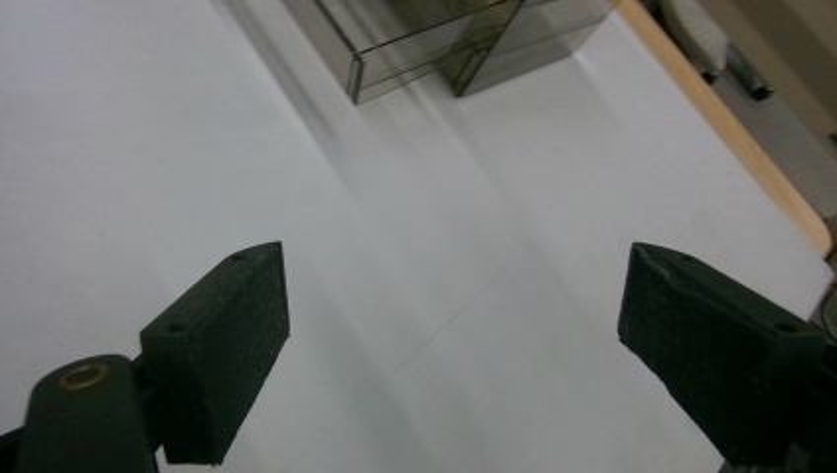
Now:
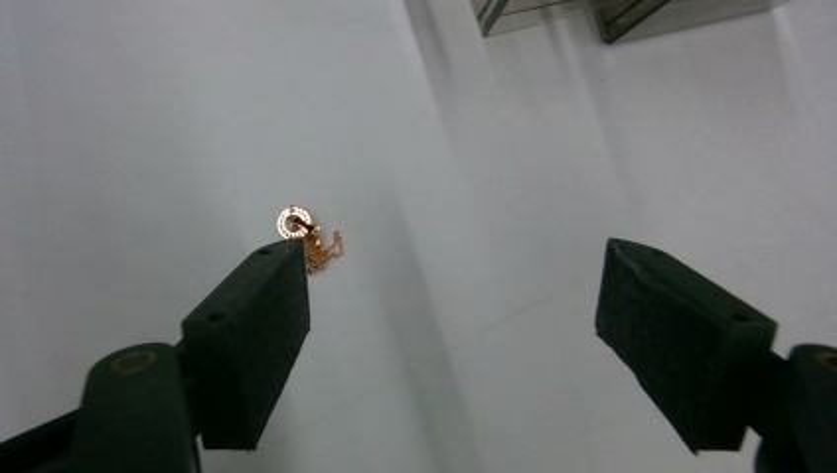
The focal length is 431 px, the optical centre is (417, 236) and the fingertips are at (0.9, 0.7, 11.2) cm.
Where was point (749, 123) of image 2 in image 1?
[589, 135]
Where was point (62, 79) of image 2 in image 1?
out of view
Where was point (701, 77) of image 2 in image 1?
[540, 109]
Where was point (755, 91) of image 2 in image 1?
[584, 112]
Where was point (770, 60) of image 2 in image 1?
[586, 88]
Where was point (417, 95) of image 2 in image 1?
[313, 160]
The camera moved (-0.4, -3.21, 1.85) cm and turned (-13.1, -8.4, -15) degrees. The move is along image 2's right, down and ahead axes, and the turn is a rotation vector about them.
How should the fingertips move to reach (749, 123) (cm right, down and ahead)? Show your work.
Match in image 1: (589, 135)
Lens distortion: small
Corrected for the turn = (589, 135) rotated by (13.1, 8.4, 15) degrees = (722, 78)
Parallax in y = 78 - 123 = -45 px
Pixels from centre = 78 - 236 = -158 px
Depth = (focal length * move down - pixels from centre * move ahead) / parallax = (431 * (-3.21) - (-158) * 1.85) / (-45) = (-1383.51 - (-292.3)) / (-45) = -1091.21 / (-45) = 24.2 cm
Right of the camera: about 18.8 cm
Down from the camera: about -6.4 cm
From the fingertips = (right, down, depth) - fingertips = (18.8, -6.4, 24.2) - (0.9, 0.7, 11.2) = (17.9, -7.1, 13.0) cm
Between the fingers? no
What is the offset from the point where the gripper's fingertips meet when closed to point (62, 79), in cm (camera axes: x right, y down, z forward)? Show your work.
Match in image 1: out of view, so can't triangulate
Estimated depth: about 14.5 cm
Right of the camera: about -12.1 cm
Down from the camera: about -5.3 cm
From the fingertips = (right, down, depth) - fingertips = (-12.1, -5.3, 14.5) - (0.9, 0.7, 11.2) = (-13.0, -6.0, 3.3) cm
Between the fingers? no
